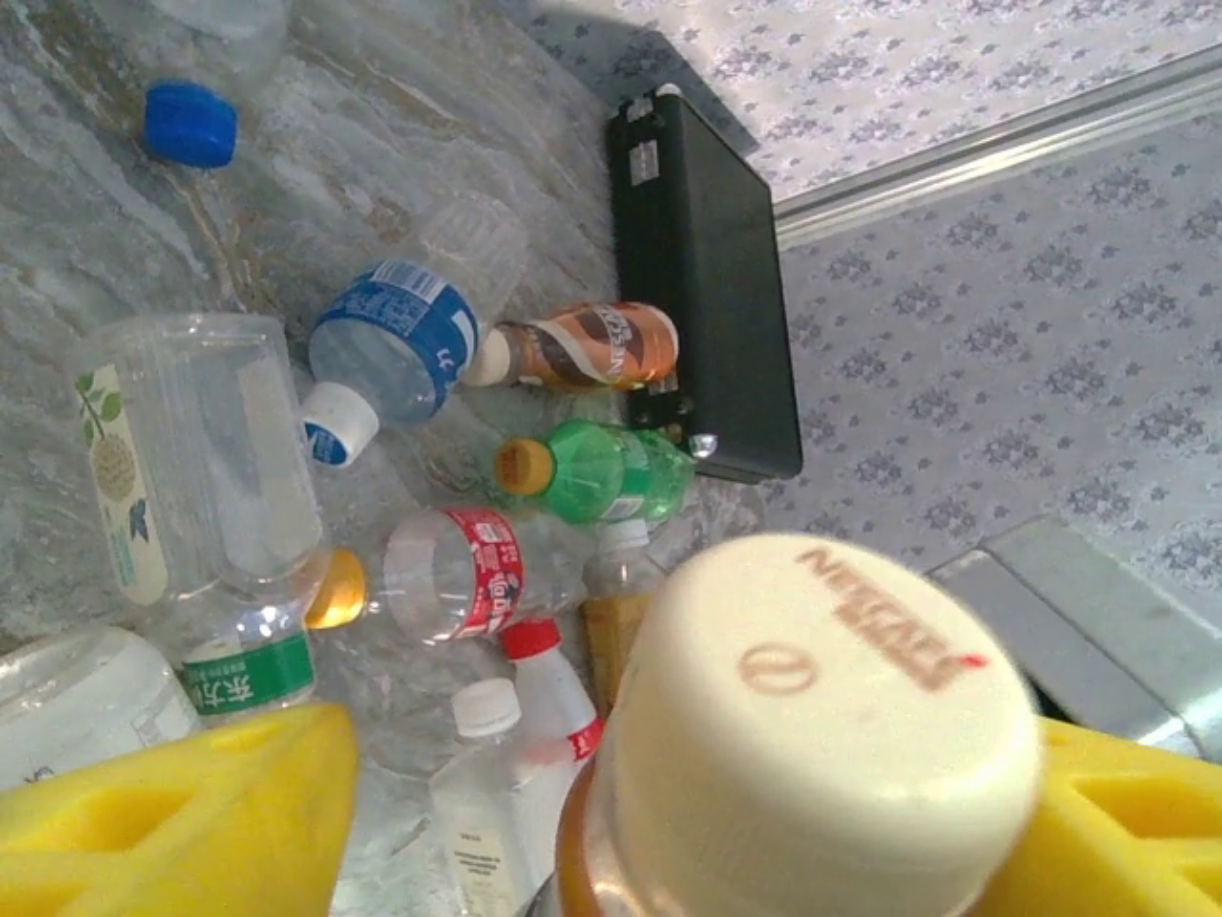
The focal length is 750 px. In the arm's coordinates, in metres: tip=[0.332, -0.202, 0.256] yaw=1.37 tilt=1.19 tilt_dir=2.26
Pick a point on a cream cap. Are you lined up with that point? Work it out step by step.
Cream cap: at (821, 726)
Spot straight below the gripper: (40, 738)
Error right in the picture ~ -0.031 m (as if seen from straight overhead; perspective puts the point's pixel right of the landing spot)
Error up in the picture ~ 0.001 m
Picture right, in the arm's axes = (cos(yaw), sin(yaw)) = (cos(1.37), sin(1.37)) = (0.199, 0.980)
Picture up, in the arm's axes = (-sin(yaw), cos(yaw)) = (-0.980, 0.199)
Move = error right * picture right + error up * picture up = -0.031 * (0.199, 0.980) + 0.001 * (-0.980, 0.199) = (-0.007, -0.030) m
Target = tip + move = (0.332, -0.202) + (-0.007, -0.030) = (0.325, -0.232) m
Length of the move = sqrt((-0.007)**2 + (-0.030)**2) = 0.031 m
Lined up (within 0.02 m)? 0.031 >= 0.02, so no
